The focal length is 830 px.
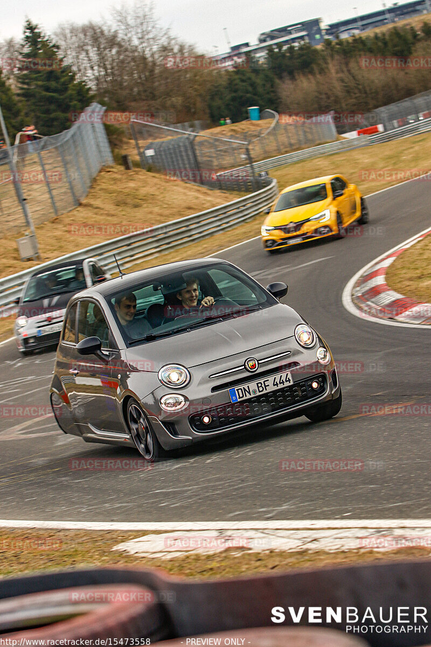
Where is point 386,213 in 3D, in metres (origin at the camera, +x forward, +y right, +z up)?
(24.77, 5.10, 3.28)

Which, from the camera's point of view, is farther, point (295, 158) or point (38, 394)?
point (295, 158)

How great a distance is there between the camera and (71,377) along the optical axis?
798 centimetres

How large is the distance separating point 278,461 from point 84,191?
118 ft

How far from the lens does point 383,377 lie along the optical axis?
8.17m

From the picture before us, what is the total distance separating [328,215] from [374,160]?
32.7 metres

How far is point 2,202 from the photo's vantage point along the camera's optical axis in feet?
113

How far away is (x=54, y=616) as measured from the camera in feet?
9.59

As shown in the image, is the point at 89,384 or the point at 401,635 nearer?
the point at 401,635

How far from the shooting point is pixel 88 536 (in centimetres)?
470

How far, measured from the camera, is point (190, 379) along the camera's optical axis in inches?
247

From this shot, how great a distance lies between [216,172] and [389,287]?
36702mm

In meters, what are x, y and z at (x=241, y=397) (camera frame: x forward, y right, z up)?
(6.28, 0.20, -0.56)

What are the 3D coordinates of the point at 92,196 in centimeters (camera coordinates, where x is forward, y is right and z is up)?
(4075, -601, 622)

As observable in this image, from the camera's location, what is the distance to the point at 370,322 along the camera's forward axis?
11430mm

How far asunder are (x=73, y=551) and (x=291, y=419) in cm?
282

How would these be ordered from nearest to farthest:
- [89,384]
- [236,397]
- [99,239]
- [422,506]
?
[422,506], [236,397], [89,384], [99,239]

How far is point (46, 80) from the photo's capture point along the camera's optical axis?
7306 centimetres

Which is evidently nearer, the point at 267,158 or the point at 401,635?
the point at 401,635

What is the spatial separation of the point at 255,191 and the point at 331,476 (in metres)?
38.2

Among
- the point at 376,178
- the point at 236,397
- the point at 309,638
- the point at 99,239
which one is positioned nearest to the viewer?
the point at 309,638

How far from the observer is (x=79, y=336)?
799 centimetres

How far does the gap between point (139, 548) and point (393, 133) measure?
63135mm
